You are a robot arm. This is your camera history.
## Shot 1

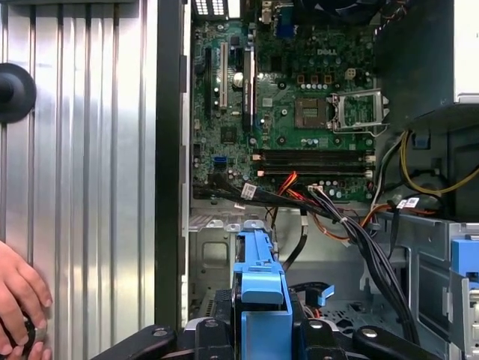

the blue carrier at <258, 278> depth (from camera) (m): 0.129
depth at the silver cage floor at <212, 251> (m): 0.412
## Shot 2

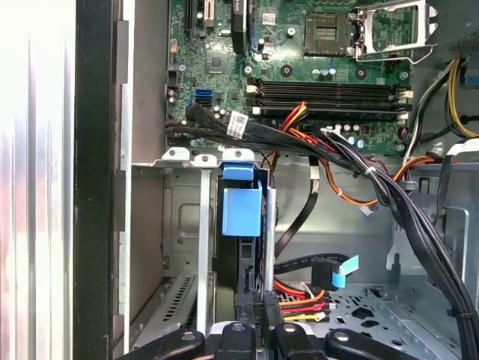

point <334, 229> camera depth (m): 0.322
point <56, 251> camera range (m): 0.327
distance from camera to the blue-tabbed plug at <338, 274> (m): 0.145
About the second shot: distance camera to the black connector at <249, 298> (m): 0.143
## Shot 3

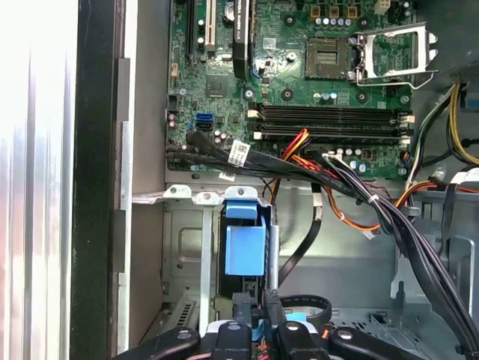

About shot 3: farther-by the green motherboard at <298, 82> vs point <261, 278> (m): 0.131
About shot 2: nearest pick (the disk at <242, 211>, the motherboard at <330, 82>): disk
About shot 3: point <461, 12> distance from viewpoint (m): 0.242
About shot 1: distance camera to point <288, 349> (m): 0.117
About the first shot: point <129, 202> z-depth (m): 0.416
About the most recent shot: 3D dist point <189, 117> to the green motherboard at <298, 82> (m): 0.115
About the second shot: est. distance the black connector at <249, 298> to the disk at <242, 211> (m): 0.046
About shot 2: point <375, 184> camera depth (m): 0.235
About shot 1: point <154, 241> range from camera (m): 0.243
